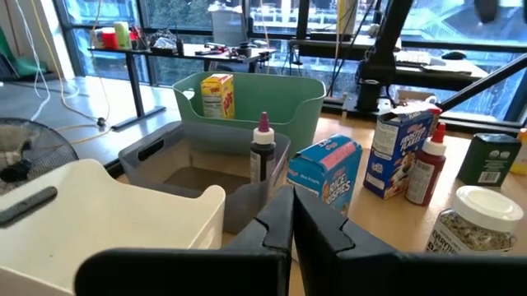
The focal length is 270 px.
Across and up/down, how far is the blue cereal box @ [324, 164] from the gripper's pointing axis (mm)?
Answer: In the gripper's frame, pointing the fingers straight at the blue cereal box @ [324, 164] calls for a shift of 40 mm to the right and 34 mm down.
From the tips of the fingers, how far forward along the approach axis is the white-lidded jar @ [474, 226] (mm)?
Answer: The white-lidded jar @ [474, 226] is 82 mm ahead.
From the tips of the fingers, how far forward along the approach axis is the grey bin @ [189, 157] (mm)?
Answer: The grey bin @ [189, 157] is 328 mm ahead.
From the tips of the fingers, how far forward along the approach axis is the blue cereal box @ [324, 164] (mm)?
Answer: The blue cereal box @ [324, 164] is 115 mm ahead.
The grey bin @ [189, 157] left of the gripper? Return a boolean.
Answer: true
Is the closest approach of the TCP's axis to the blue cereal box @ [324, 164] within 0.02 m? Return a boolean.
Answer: false
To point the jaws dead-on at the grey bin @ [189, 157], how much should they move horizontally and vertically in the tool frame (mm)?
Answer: The sideways and vertical offset from the gripper's axis to the grey bin @ [189, 157] is 142 mm to the left and 111 mm down.
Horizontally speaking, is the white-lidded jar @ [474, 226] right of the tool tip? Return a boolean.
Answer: true
